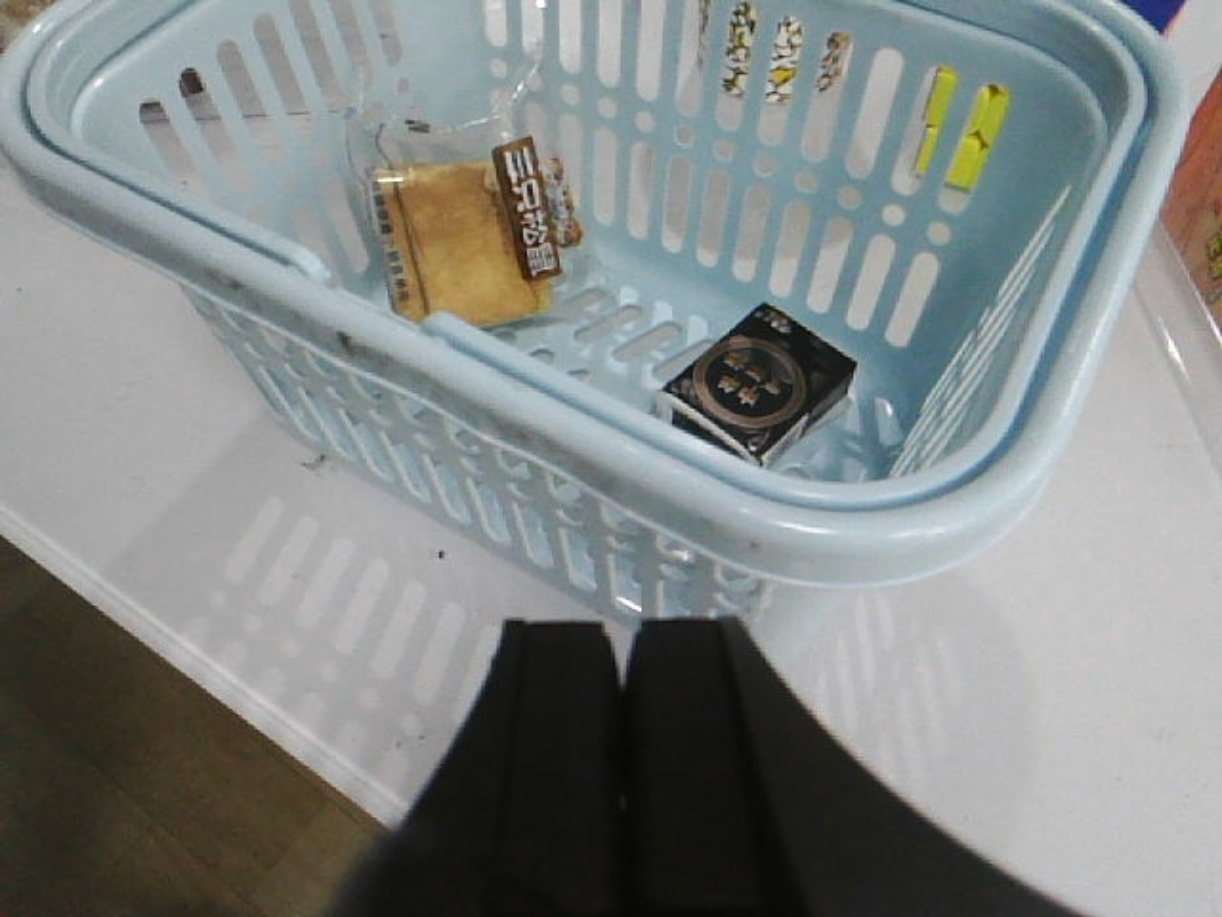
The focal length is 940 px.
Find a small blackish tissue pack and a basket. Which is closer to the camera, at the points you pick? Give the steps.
Small blackish tissue pack: at (760, 386), depth ≈ 40.2 cm
Basket: at (575, 411), depth ≈ 21.3 cm
Comparison: 21.3 < 40.2
Answer: basket
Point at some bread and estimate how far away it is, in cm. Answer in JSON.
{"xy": [464, 226], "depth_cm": 41.1}
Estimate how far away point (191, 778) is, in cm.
109.7
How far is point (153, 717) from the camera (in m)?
1.137
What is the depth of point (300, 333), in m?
0.241
